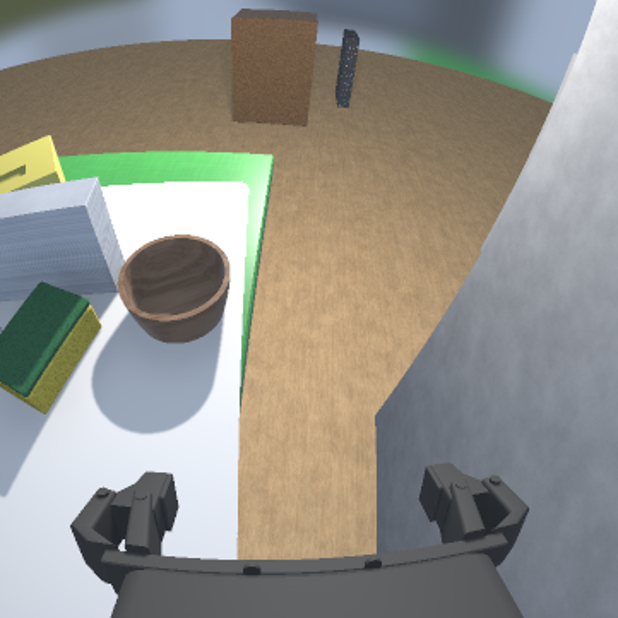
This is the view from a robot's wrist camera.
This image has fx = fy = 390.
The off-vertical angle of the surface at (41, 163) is 90 deg.
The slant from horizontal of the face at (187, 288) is 0 deg.
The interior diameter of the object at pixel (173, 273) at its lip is 8.0 cm.
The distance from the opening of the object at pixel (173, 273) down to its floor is 3.5 cm.
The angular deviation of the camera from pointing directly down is 38 deg.
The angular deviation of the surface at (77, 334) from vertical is 1 deg.
